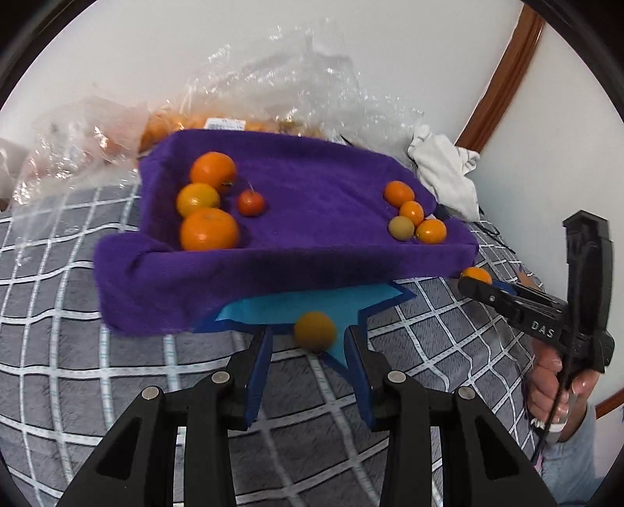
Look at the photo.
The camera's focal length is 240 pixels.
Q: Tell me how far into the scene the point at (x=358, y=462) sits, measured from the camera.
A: It's roughly 4.0 in from the lens.
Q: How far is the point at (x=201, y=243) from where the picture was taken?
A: Roughly 5.5 in from the viewpoint.
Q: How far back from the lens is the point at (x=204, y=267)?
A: The camera is 4.7 in from the point at (x=204, y=267).
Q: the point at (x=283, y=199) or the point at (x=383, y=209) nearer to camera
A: The point at (x=283, y=199), it seems.
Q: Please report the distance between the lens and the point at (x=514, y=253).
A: It's 15.9 in away.
